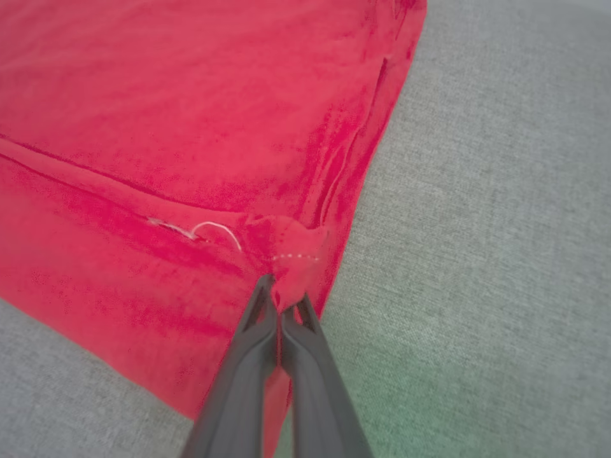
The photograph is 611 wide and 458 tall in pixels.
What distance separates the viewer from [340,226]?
0.13 meters

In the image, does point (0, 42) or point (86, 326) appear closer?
point (86, 326)

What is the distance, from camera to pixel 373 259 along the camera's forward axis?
13.4cm

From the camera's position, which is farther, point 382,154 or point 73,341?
point 382,154

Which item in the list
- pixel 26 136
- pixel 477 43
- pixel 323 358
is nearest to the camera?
pixel 323 358

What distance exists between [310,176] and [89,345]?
4.43 inches

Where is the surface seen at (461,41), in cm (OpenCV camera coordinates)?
(9.1, -10.9, 19.0)

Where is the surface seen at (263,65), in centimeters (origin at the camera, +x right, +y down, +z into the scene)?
(-2.2, -8.4, 16.0)

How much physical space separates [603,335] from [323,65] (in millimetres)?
171

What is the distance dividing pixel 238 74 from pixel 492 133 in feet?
0.43

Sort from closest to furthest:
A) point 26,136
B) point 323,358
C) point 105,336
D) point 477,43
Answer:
point 323,358
point 105,336
point 26,136
point 477,43

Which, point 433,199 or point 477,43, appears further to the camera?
point 477,43

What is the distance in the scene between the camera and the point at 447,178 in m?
0.15

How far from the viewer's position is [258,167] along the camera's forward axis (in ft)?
0.45

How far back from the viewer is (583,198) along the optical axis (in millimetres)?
155

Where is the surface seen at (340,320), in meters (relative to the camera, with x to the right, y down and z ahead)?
(0.014, 0.036, 0.126)

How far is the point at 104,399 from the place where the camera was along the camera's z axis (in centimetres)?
11.2

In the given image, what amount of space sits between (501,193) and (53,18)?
0.26 m

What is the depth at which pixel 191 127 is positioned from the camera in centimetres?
14.6

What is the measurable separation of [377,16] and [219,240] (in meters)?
0.15

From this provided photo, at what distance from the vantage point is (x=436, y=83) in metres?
0.17

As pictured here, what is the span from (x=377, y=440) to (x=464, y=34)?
0.22 m

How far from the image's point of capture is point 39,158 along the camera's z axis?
0.438 ft
